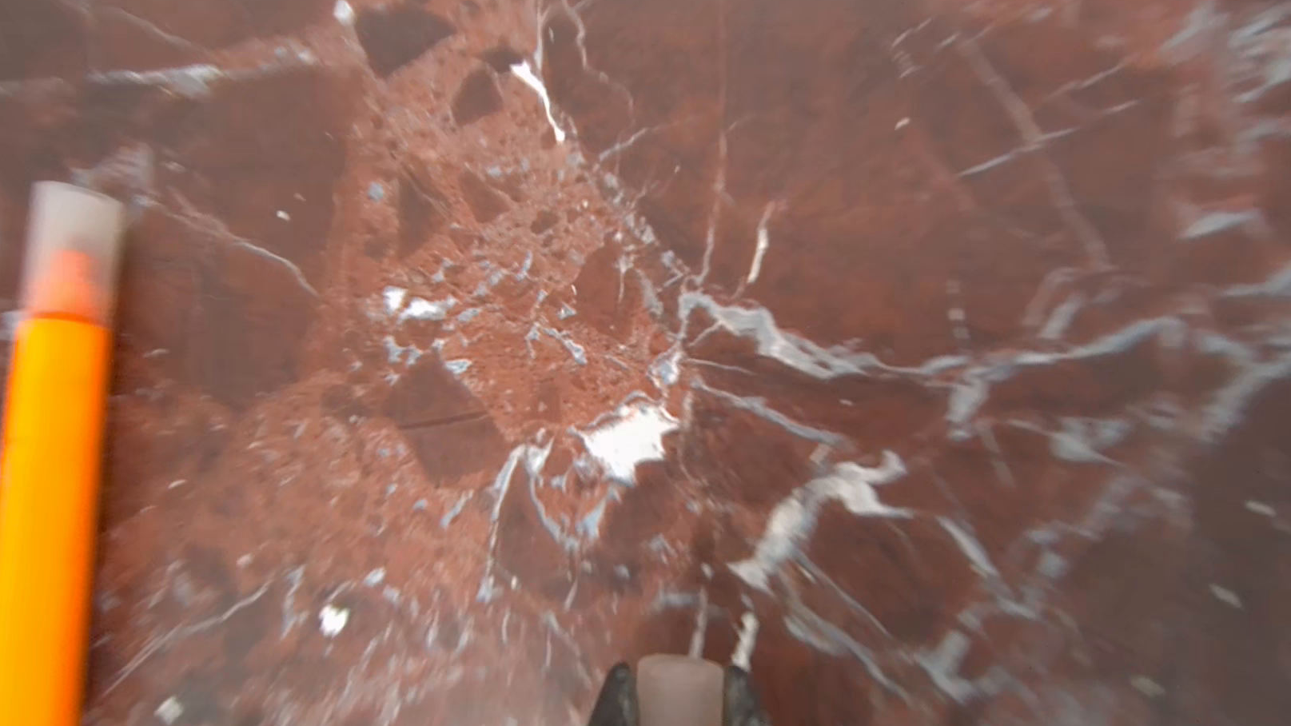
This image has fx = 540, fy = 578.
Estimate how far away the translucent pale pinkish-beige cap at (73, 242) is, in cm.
14.3
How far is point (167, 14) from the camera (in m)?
0.167
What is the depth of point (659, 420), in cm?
12.6
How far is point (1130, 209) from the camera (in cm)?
12.5
